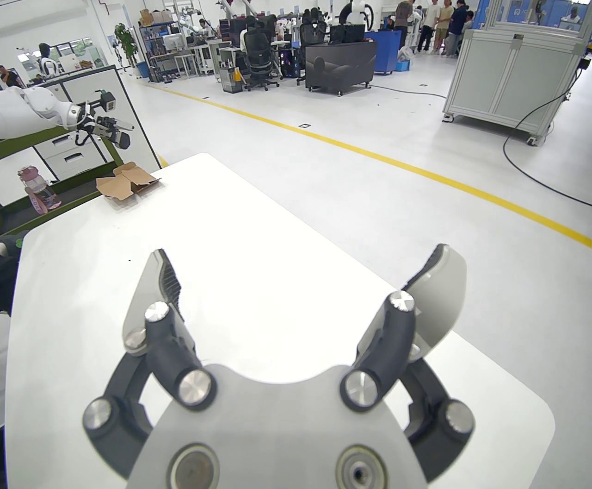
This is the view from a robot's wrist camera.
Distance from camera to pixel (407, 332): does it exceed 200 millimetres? No.
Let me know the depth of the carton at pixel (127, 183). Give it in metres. 0.60 metres.
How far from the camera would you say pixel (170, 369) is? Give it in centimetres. 6 centimetres.
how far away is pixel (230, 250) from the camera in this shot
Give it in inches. 18 inches.
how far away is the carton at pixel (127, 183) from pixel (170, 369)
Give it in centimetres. 72 centimetres.
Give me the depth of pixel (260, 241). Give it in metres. 0.46 metres.
